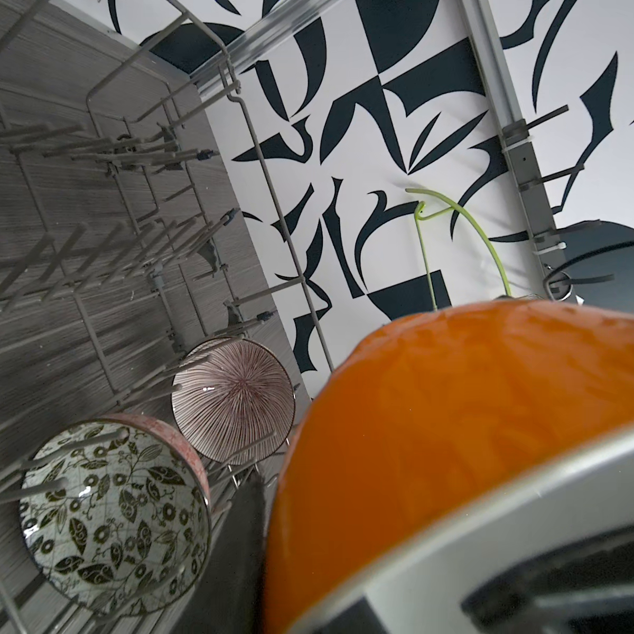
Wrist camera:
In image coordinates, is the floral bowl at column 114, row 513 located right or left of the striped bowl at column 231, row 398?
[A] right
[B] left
[B] left
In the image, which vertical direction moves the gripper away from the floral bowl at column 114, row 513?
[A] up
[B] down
[A] up
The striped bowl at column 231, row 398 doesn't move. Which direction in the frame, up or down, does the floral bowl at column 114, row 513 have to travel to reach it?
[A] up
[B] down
[A] up
